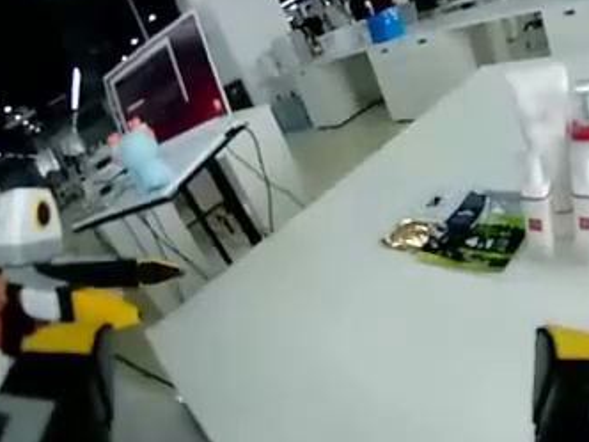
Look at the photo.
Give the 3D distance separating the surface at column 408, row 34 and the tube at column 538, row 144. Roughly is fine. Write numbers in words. Two thousand nine hundred six millimetres.
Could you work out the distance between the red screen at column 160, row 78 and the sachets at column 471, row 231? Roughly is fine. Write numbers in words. Six hundred sixty-five millimetres.
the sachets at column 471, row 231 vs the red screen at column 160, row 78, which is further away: The red screen.
